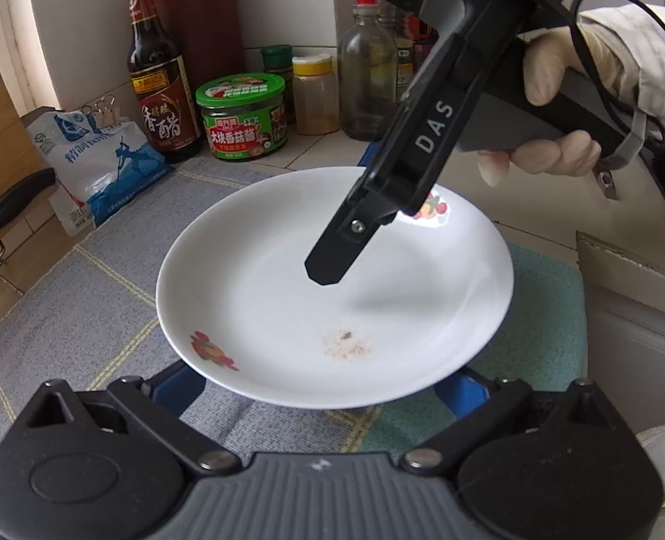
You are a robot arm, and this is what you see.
Prompt: Find the difference in distance from the camera, the surface at (135,340) versus the surface at (328,427). Answer in a sentence.
Response: Compared with the surface at (328,427), the surface at (135,340) is farther from the lens by 4.4 centimetres.

Prompt: How far off is the plate near (324,296) from whoever took this picture? Answer in a sentence.
Response: Relative to the camera, the plate near (324,296) sits at a depth of 17.6 centimetres.

Prompt: Along the viewing direction, how far away is the surface at (376,276)? Answer in a sentence.
Response: The surface at (376,276) lies at roughly 18.6 centimetres from the camera.

Prompt: What is the depth value of the surface at (310,145)? Answer in a sentence.
Response: Along the camera's viewing axis, the surface at (310,145) is 39.8 centimetres out.

